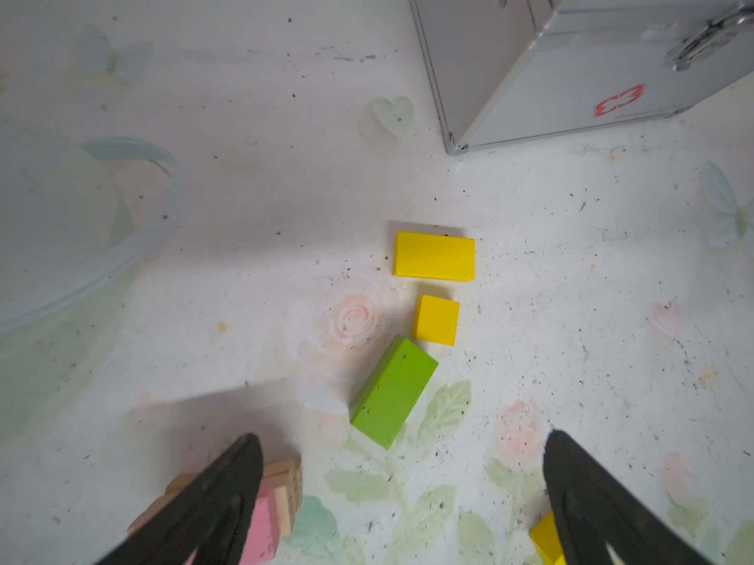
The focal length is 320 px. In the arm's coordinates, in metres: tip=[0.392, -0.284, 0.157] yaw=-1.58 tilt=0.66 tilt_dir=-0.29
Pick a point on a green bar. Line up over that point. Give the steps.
Green bar: pixel (394, 391)
Where the gripper would land: (364, 386)
Offset right in the image ~ 0.018 m
Offset up in the image ~ -0.002 m
Image right, in the arm's axes = (cos(yaw), sin(yaw)) = (cos(-1.58), sin(-1.58)) = (-0.009, -1.000)
Image up, in the arm's axes = (-sin(yaw), cos(yaw)) = (1.000, -0.009)
Move = offset right * image right + offset up * image up = 0.018 * (-0.009, -1.000) + (-0.002) * (1.000, -0.009) = (-0.002, -0.018) m
New position = tip + move = (0.392, -0.284) + (-0.002, -0.018) = (0.390, -0.302) m
Distance to move = sqrt((-0.002)**2 + (-0.018)**2) = 0.018 m
Lined up before the move (within 0.02 m)? 0.018 < 0.02, so yes
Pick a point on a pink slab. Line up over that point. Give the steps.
Pink slab: pixel (265, 518)
Where the gripper would land: (364, 386)
Offset right in the image ~ -0.051 m
Offset up in the image ~ -0.050 m
Image right, in the arm's axes = (cos(yaw), sin(yaw)) = (cos(-1.58), sin(-1.58)) = (-0.009, -1.000)
Image up, in the arm's axes = (-sin(yaw), cos(yaw)) = (1.000, -0.009)
Move = offset right * image right + offset up * image up = -0.051 * (-0.009, -1.000) + (-0.050) * (1.000, -0.009) = (-0.050, 0.051) m
New position = tip + move = (0.392, -0.284) + (-0.050, 0.051) = (0.342, -0.233) m
Distance to move = sqrt((-0.050)**2 + 0.051**2) = 0.071 m
Lined up before the move (within 0.02 m)? 0.071 >= 0.02, so no
